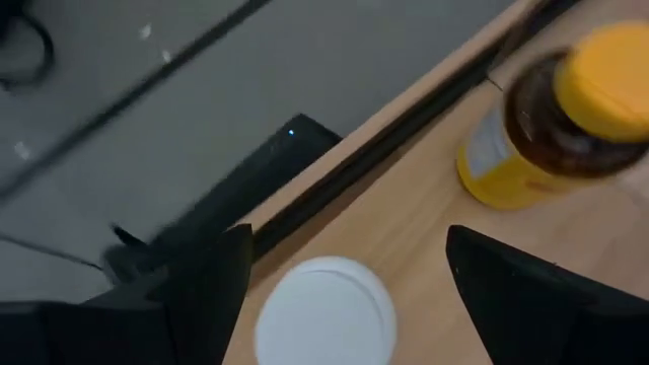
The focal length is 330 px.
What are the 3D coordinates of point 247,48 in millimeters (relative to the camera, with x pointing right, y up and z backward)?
(-322, 562, -1336)

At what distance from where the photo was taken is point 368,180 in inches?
11.44

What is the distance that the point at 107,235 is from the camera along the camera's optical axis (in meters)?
1.22

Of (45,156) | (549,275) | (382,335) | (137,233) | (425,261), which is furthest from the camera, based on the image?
(45,156)

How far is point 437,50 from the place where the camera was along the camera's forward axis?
124.6 cm

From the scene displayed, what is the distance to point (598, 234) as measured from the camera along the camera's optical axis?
0.24 metres

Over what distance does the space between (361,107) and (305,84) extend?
0.782 ft

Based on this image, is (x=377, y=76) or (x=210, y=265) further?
(x=377, y=76)

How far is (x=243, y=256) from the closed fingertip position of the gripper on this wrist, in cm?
3.7

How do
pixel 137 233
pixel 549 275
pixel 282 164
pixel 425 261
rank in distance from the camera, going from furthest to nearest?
pixel 137 233
pixel 282 164
pixel 425 261
pixel 549 275

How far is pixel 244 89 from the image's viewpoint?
1.29 meters

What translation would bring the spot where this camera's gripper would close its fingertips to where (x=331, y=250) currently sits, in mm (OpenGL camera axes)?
(-7, -33, -151)

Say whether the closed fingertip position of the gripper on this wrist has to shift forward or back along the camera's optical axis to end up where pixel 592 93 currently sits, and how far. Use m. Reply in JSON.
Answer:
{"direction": "forward", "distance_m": 0.020}

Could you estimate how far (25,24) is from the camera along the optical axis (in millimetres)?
1473

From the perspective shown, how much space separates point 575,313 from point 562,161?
12.3 centimetres

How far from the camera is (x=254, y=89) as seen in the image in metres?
1.29

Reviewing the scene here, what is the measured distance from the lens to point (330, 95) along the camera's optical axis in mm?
1247

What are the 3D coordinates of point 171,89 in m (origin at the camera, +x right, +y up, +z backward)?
(-0.632, 0.391, -1.331)

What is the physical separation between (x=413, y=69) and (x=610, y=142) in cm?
118.8

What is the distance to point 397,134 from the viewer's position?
298 millimetres

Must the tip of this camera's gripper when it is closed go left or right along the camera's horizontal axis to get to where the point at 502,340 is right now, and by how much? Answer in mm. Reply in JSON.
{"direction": "right", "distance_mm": 33}

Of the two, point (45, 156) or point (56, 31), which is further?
point (56, 31)

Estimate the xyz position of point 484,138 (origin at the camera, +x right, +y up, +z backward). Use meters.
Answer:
(0.096, 0.029, -0.200)

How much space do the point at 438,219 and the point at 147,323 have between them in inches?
9.26

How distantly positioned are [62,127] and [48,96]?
173 mm

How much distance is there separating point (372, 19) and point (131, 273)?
4.295ft
